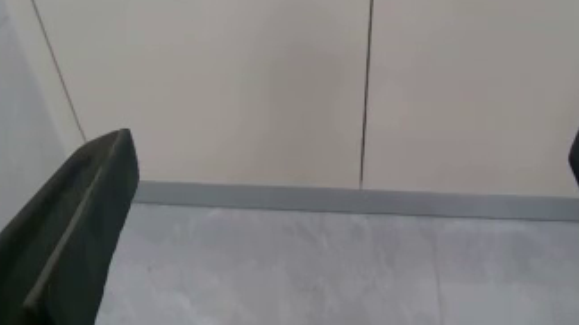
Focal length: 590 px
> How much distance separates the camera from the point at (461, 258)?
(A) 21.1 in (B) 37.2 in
(B) 37.2 in
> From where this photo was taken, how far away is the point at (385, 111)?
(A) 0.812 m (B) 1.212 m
(A) 0.812 m
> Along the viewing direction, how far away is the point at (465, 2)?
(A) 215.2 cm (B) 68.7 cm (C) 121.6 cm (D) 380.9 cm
(B) 68.7 cm
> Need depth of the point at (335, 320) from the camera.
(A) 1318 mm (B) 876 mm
(B) 876 mm
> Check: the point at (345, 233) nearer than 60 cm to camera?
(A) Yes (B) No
(B) No
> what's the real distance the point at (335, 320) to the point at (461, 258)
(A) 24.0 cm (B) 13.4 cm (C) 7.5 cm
(A) 24.0 cm
